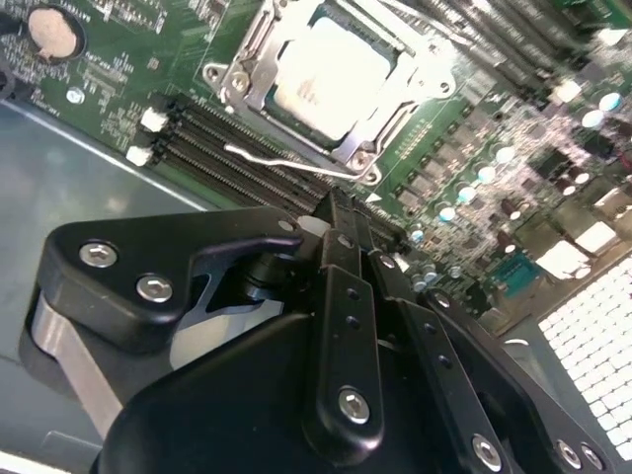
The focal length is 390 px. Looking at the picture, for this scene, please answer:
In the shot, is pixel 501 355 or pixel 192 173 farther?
pixel 192 173

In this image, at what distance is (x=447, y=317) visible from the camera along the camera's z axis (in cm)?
10.9

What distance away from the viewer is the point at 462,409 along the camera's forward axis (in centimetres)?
7.1

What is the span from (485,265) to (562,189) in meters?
0.06

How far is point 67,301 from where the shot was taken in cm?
6.7

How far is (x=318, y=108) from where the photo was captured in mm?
183

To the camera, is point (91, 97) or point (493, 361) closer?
point (493, 361)

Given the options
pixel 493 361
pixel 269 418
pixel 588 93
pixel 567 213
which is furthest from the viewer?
pixel 567 213

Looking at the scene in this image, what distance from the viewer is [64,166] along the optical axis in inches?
7.72

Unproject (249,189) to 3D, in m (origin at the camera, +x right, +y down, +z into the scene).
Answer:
(-0.035, -0.025, 0.213)

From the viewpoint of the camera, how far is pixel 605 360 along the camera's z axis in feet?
0.57

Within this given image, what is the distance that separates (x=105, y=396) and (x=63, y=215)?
0.608 ft

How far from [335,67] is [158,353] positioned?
14.5 centimetres

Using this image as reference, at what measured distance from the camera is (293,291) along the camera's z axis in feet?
0.36

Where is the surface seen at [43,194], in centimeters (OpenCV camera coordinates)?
(-14.3, -2.2, 20.6)

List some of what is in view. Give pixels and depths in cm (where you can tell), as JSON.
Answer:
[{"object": "thin wire locking lever", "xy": [296, 166]}, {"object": "cpu cover", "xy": [241, 72], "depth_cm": 17.7}]

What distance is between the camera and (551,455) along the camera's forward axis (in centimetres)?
7.6

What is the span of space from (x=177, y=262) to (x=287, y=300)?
0.04 meters
